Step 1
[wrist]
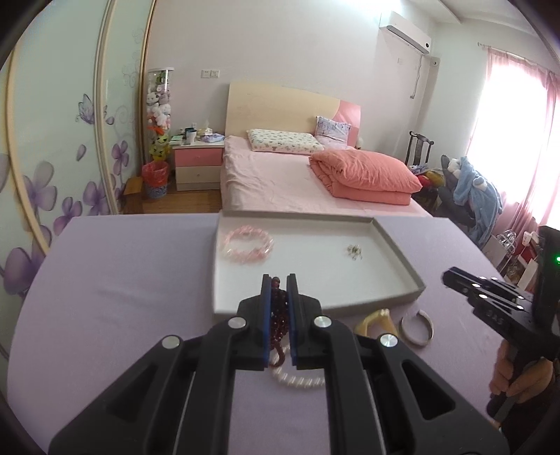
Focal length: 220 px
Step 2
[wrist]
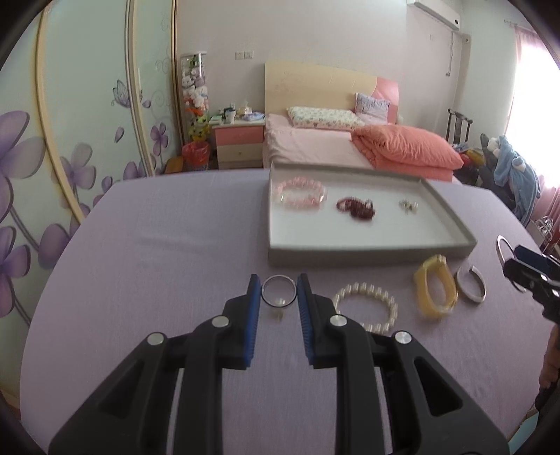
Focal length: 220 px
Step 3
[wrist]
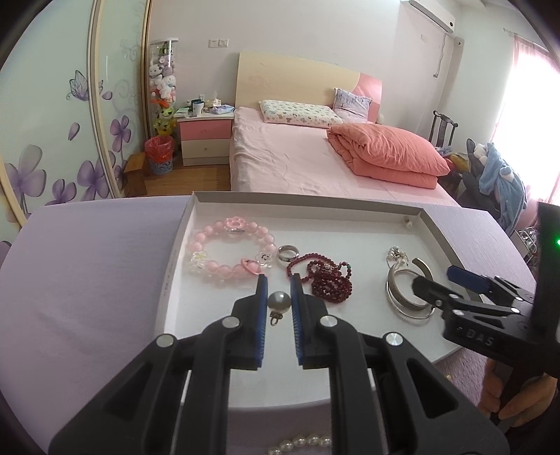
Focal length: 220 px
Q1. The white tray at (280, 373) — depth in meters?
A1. 0.13 metres

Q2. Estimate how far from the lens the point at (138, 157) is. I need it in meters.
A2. 1.37 metres

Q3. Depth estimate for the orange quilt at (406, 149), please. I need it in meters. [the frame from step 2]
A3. 1.03 metres

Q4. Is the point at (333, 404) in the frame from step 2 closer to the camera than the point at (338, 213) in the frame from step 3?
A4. yes

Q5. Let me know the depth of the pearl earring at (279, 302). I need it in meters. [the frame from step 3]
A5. 0.11 metres

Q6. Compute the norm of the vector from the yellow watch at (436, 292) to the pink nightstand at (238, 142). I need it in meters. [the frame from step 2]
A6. 1.91 metres

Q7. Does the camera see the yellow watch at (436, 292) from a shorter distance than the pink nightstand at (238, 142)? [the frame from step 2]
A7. yes

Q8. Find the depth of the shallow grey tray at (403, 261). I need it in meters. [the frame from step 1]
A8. 0.35 metres

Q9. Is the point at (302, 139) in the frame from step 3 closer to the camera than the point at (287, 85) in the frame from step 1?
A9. yes

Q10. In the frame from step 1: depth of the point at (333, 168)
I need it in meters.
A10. 1.32 metres

